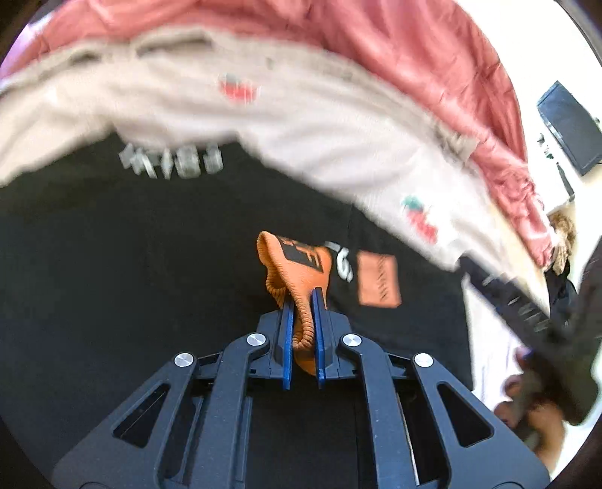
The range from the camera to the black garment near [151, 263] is 12.8 cm.
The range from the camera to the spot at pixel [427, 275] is 22.1 cm.
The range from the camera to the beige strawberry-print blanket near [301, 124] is 25.4 cm.
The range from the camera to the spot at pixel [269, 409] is 11.6 cm.
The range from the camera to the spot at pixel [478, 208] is 39.3 cm.
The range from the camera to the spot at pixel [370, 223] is 22.2 cm.
